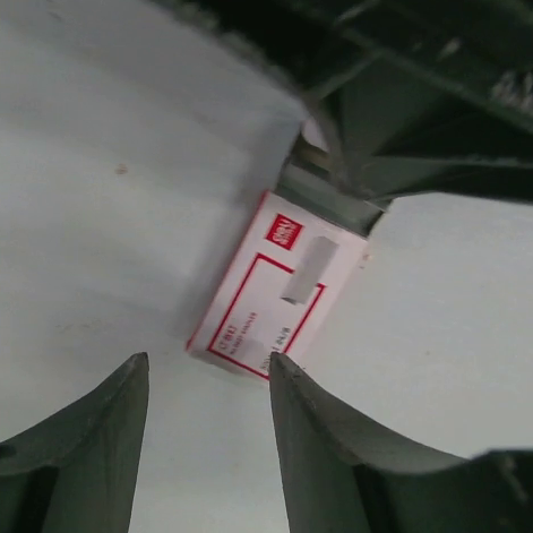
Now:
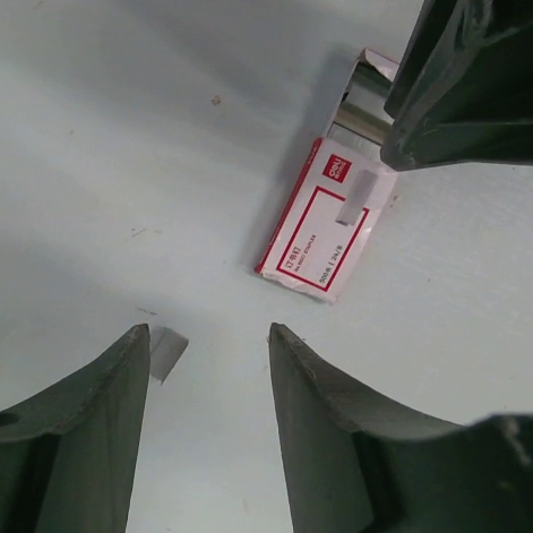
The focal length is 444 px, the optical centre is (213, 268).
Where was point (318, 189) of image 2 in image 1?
[259, 257]
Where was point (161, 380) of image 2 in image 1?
hidden
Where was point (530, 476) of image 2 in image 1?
on the gripper
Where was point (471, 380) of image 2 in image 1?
hidden
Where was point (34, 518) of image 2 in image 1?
on the gripper
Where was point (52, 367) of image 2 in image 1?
hidden
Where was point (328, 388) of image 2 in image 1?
on the gripper
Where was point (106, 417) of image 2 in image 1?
on the gripper
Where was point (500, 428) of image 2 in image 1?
on the gripper
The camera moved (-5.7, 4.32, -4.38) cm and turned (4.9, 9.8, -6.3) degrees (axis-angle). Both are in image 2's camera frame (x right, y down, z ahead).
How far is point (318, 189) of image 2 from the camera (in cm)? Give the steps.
In image 1: (259, 257)
Lens distortion: small
Without the rotation = (259, 257) rotated by (-4.9, -9.8, 6.3) degrees = (182, 296)
Shift in x = 182 − 318 = -136 px
Pixels from centre = 182 − 213 = -31 px
Depth = (focal length × move right − pixels from centre × move ahead) / shift = (444 × (-5.7) − (-31) × (-4.38)) / (-136) = (-2530.8 − 135.78) / (-136) = -2666.58 / (-136) = 19.6 cm
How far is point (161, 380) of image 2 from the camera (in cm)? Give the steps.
In image 1: hidden, so can't triangulate
Depth ≈ 22.4 cm
